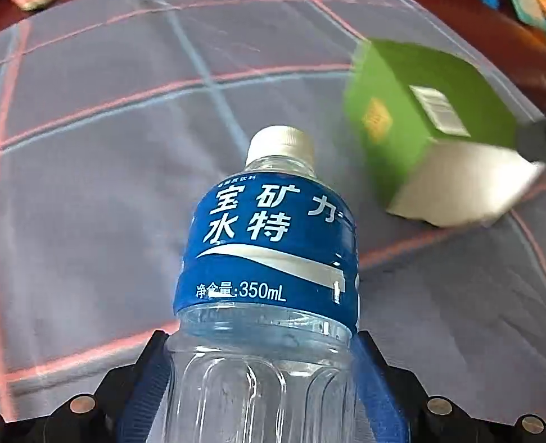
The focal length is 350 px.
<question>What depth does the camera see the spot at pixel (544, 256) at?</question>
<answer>0.198 m.</answer>
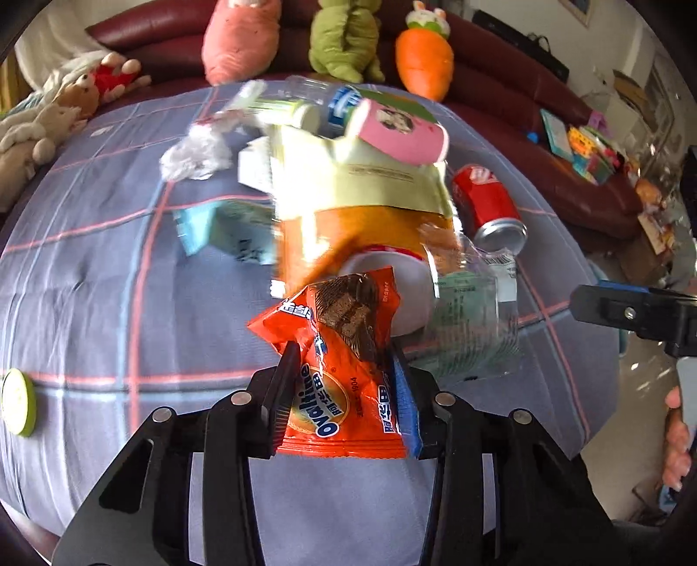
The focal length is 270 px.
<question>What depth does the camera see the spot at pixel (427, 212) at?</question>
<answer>0.156 m.</answer>
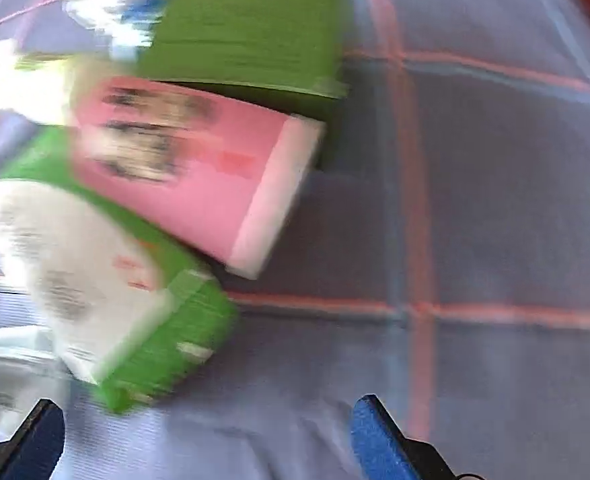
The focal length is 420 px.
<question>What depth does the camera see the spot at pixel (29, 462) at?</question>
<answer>0.072 m.</answer>
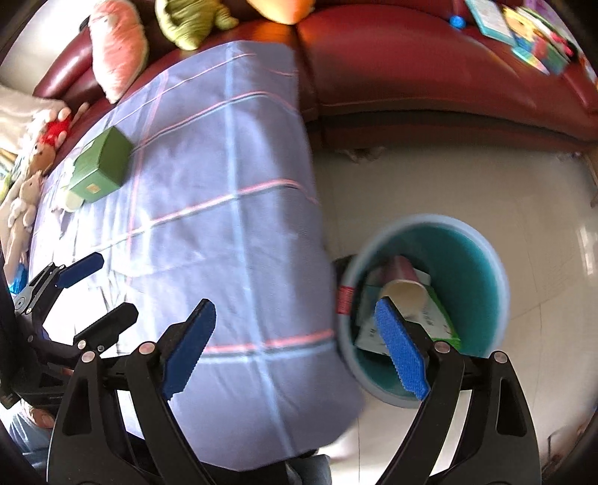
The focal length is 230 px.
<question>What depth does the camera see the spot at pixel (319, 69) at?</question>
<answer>0.387 m.</answer>
